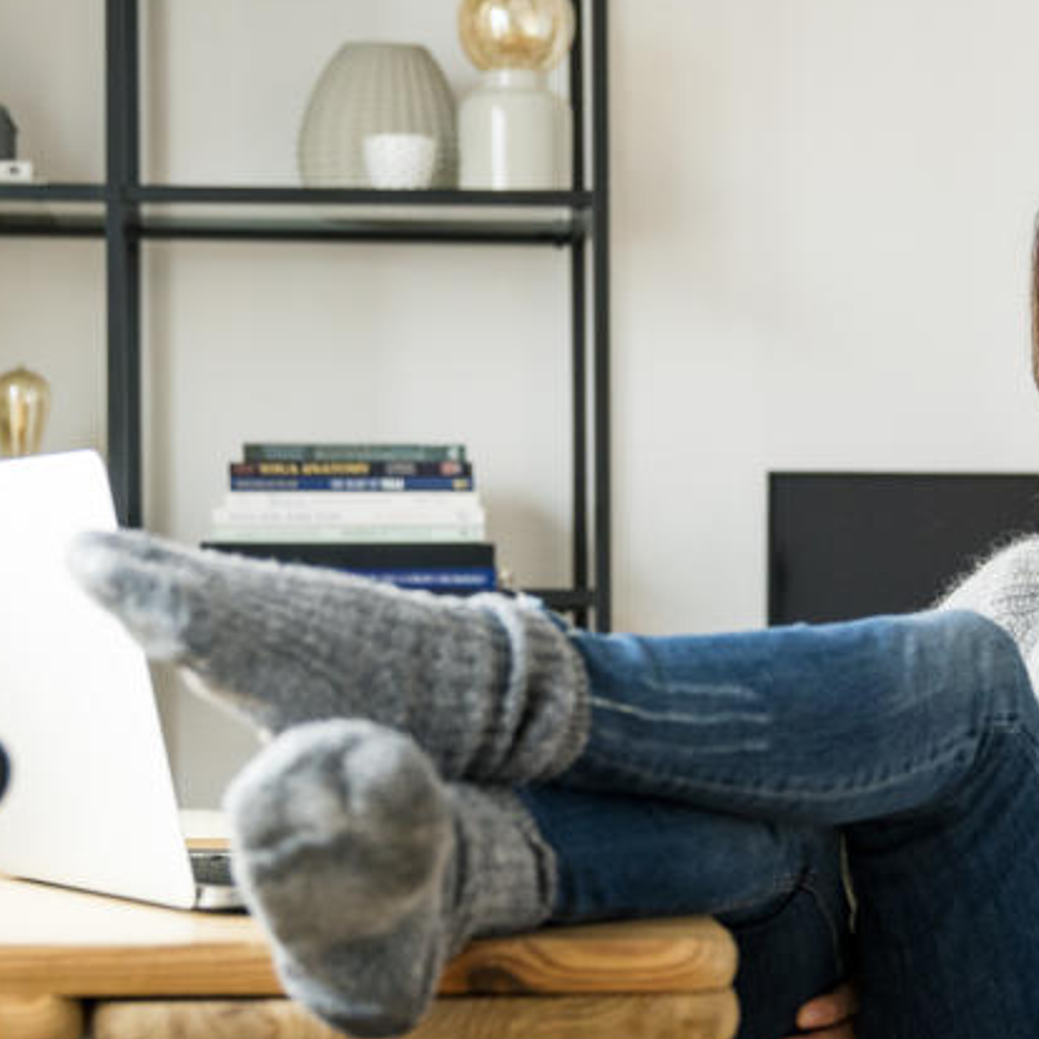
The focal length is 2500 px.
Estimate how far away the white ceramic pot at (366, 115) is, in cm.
281.2
